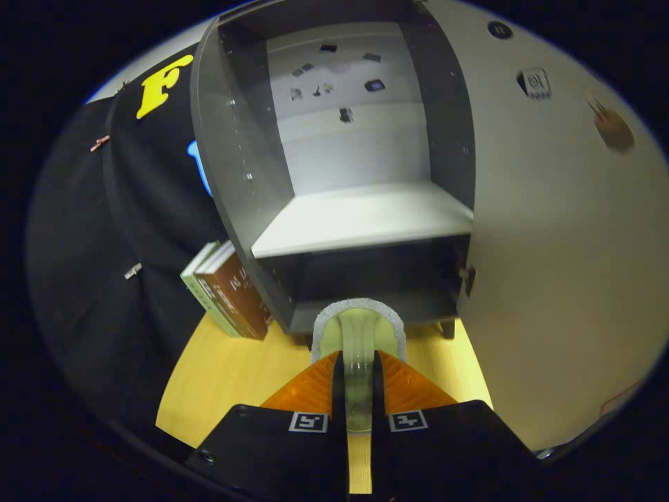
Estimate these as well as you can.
At what distance from the camera does point 243,181 appear?
Around 329 millimetres.

depth of the wooden table seen at 228,376
About 456 millimetres from the camera.

Checking: how far is the open cabinet seen at 354,223 from my camera right now?
Roughly 351 millimetres from the viewpoint.

depth of the door seen at 556,244
Roughly 118 millimetres from the viewpoint.

Is the camera more than 60 millimetres away from point 518,124? (yes/no)
Yes.

